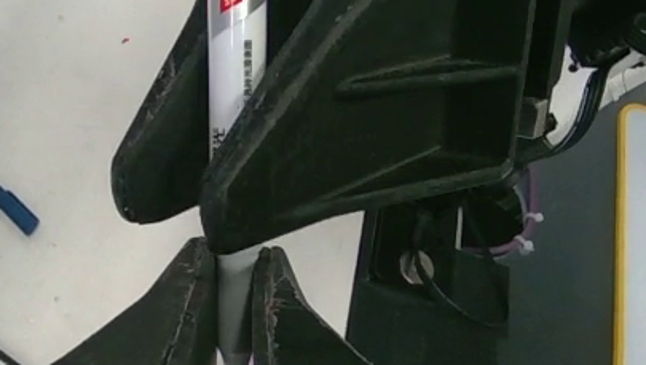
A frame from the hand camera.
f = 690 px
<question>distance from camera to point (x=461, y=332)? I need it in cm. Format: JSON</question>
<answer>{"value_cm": 55.9}</answer>
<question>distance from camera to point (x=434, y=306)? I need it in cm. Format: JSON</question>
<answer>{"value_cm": 55.8}</answer>
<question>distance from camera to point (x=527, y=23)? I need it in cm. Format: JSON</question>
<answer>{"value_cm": 14.7}</answer>
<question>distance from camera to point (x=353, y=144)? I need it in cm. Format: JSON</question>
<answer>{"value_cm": 13.1}</answer>
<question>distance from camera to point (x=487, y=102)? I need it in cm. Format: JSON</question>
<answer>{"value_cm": 15.3}</answer>
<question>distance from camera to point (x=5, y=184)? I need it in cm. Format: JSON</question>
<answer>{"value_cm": 46.3}</answer>
